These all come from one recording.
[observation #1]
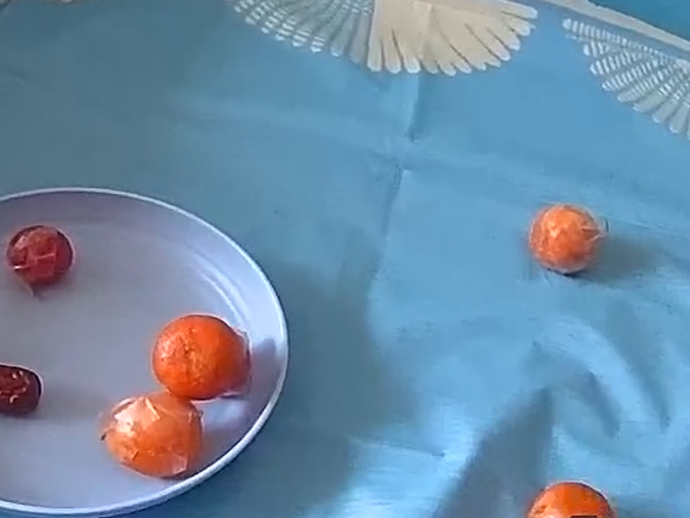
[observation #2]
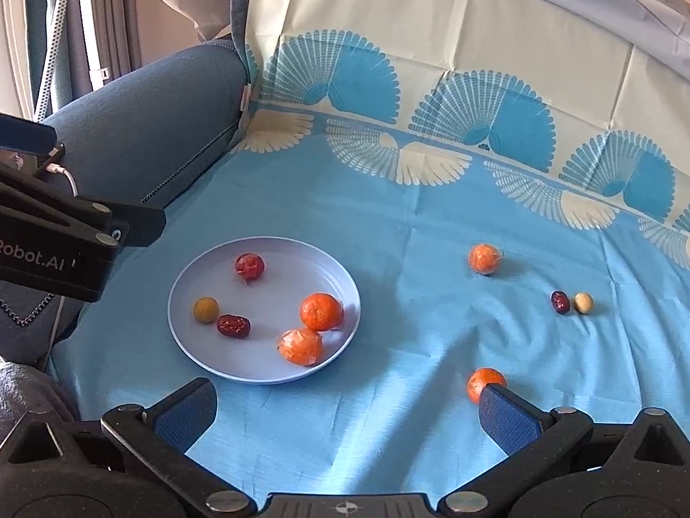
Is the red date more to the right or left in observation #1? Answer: left
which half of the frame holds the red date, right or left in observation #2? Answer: left
